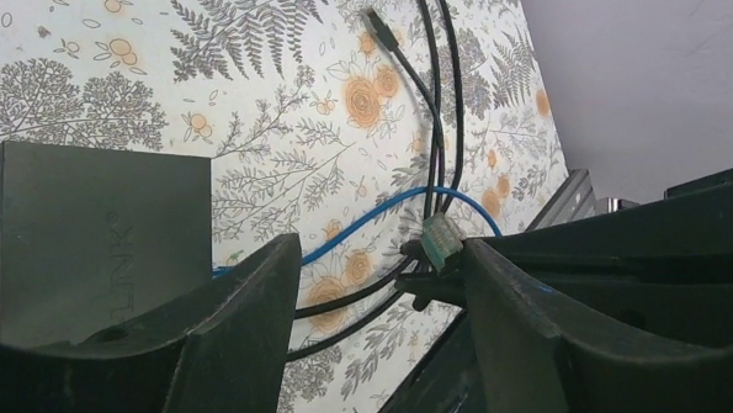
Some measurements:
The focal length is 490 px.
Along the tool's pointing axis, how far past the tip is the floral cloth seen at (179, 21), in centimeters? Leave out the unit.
19.3
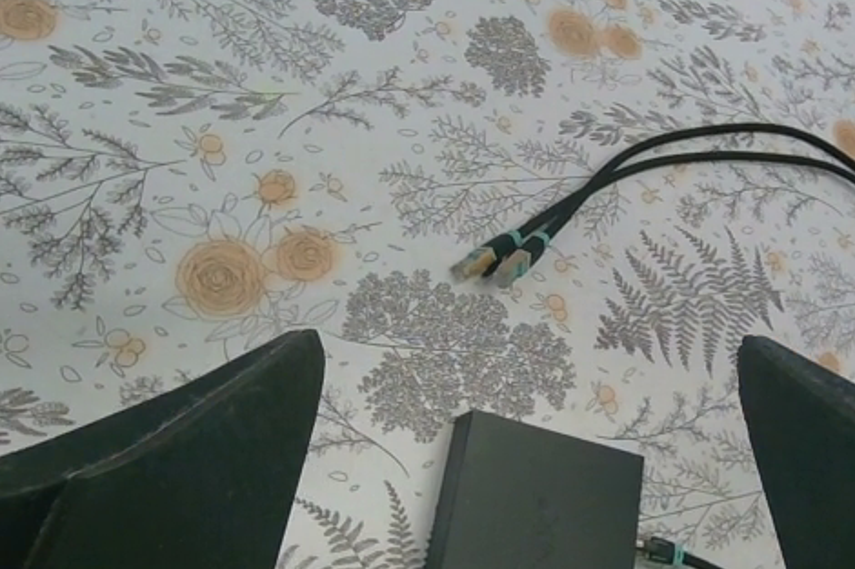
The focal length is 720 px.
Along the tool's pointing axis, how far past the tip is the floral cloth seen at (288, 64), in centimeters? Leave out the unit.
25.5
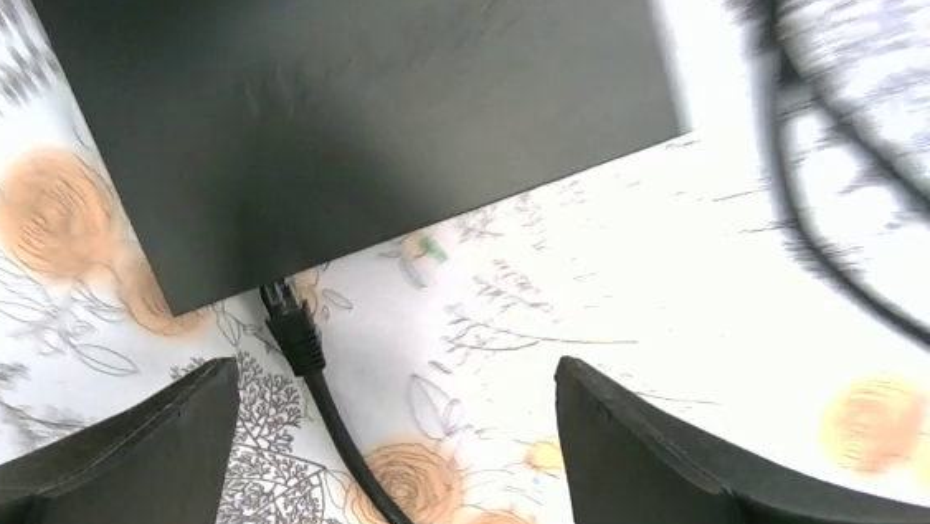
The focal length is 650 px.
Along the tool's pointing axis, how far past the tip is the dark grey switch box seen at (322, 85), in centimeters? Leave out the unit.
7.3
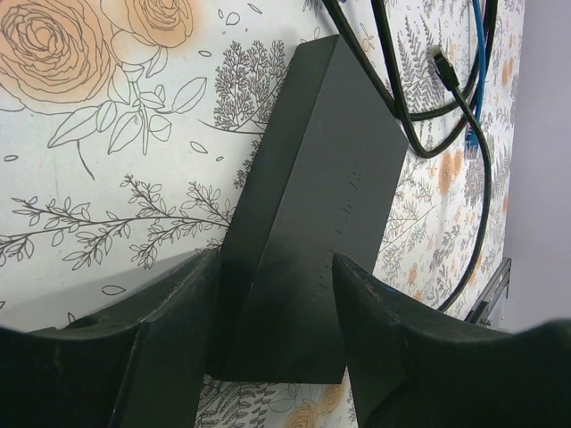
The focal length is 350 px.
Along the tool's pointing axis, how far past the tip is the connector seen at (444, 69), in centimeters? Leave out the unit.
20.8
